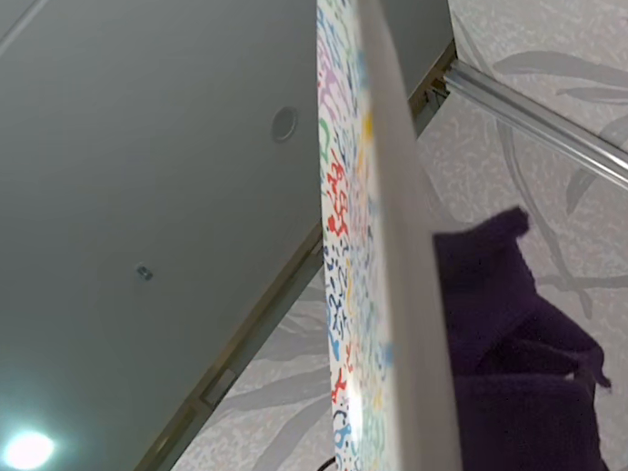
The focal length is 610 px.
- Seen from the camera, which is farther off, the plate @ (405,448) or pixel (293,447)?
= pixel (293,447)
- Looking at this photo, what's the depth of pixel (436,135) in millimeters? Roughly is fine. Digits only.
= 932
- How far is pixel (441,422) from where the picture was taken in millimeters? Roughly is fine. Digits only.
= 65
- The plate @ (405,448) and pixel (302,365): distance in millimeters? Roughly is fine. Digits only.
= 818
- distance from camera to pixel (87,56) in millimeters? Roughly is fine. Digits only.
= 1786
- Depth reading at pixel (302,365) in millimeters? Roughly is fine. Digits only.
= 865
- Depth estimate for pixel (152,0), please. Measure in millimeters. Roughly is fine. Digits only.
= 1834
